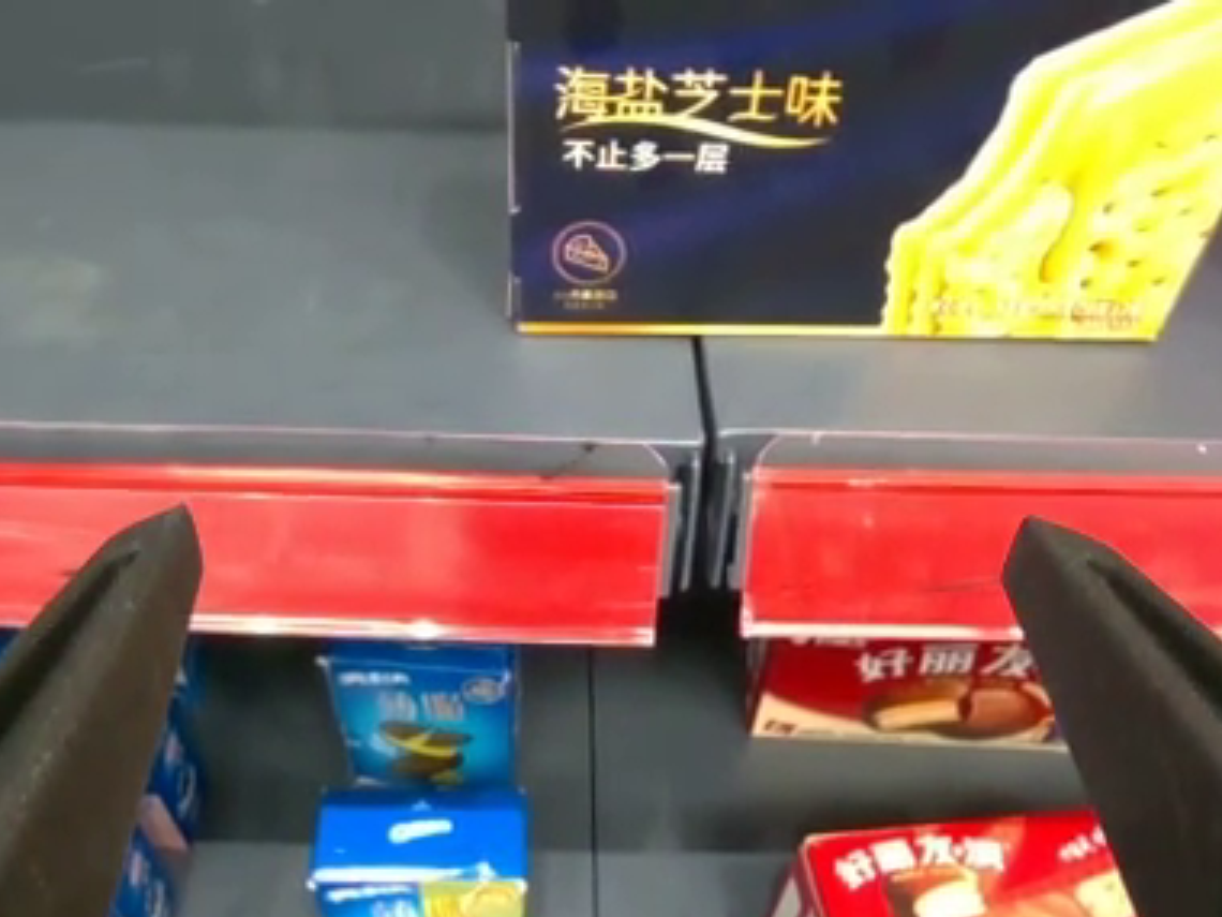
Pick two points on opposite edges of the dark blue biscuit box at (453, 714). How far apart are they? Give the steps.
Physical span ≈ 9.3 cm
Edges: (339, 714), (516, 714)
Apparent span = 516 - 339 = 177 px
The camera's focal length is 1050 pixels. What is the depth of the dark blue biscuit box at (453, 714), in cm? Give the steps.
Distance = focal length × physical span / apparent span = 1050 × 9.3 / 177 = 55.2 cm
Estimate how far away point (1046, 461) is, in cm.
22.9
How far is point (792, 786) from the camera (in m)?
0.610
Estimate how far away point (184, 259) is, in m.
0.276
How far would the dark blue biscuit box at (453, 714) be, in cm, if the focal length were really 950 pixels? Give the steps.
Distance = focal length × physical span / apparent span = 950 × 9.3 / 177 = 49.9 cm
